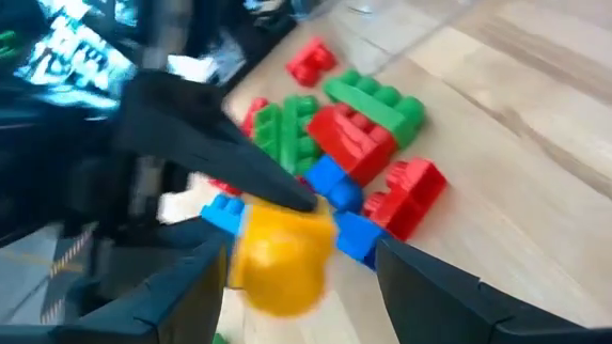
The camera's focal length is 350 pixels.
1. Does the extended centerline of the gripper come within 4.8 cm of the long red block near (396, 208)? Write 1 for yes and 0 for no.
0
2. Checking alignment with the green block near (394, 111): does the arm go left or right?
Right, I think.
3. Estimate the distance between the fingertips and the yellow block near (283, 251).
My estimate: 0.8 cm.
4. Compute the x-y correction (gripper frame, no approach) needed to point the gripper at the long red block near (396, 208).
Move the gripper 8.5 cm right and 4.6 cm down.
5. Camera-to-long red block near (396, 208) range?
Approximately 26.8 cm.
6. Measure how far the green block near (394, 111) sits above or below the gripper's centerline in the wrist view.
You need 2.0 cm up.
